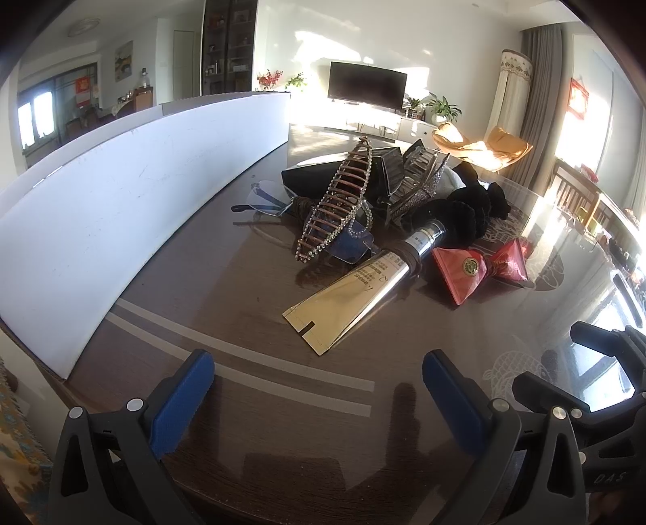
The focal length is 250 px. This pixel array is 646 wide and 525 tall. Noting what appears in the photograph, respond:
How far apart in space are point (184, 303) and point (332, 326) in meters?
0.079

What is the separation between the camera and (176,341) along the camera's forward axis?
0.103 metres

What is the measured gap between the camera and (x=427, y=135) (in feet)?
7.128

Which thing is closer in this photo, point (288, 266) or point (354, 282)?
point (354, 282)

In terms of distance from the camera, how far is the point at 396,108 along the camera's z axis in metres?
2.163

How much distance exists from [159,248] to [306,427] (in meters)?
0.145

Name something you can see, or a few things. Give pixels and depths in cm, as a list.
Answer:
- gold tube [355,295]: 11.4 cm

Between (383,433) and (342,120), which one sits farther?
(342,120)

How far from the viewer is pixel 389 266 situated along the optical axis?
4.73 inches

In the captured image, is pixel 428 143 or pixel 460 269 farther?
pixel 428 143

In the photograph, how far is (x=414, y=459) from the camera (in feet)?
0.246

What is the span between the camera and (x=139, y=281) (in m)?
0.125

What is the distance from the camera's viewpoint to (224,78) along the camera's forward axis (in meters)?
2.197

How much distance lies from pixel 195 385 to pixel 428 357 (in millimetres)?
90

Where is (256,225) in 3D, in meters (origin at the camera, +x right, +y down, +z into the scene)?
(-0.044, -0.039, 0.174)

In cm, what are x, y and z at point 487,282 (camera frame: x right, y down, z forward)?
(12.8, 0.2, 15.5)

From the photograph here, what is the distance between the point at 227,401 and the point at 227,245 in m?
0.101

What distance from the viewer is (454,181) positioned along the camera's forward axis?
152 millimetres
